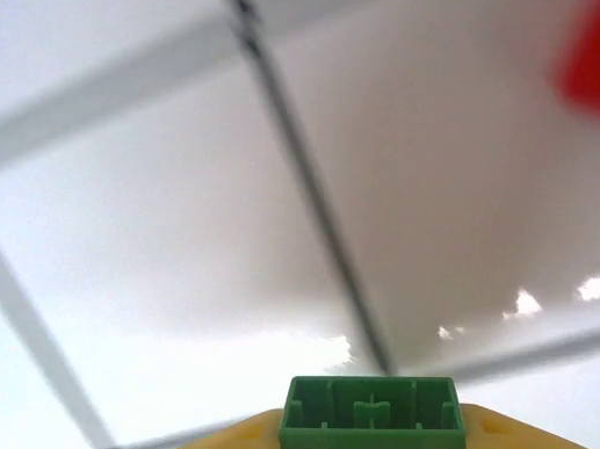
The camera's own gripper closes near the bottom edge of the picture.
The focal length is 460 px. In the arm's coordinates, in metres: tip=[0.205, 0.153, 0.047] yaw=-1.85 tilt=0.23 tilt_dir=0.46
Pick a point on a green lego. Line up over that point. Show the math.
Green lego: pixel (371, 442)
Where the gripper would land: (370, 436)
Offset right in the picture ≈ 0.003 m
Offset up in the picture ≈ 0.011 m
Picture right, in the arm's axes = (cos(yaw), sin(yaw)) = (cos(-1.85), sin(-1.85)) = (-0.276, -0.961)
Picture up, in the arm's axes = (-sin(yaw), cos(yaw)) = (0.961, -0.276)
Move = offset right × picture right + offset up × picture up = 0.003 × (-0.276, -0.961) + 0.011 × (0.961, -0.276) = (0.010, -0.006) m
Target = tip + move = (0.205, 0.153) + (0.010, -0.006) = (0.215, 0.147) m
Length of the move = √(0.010² + (-0.006)²) = 0.012 m
Lined up before moving (within 0.02 m)? 0.012 < 0.02, so yes
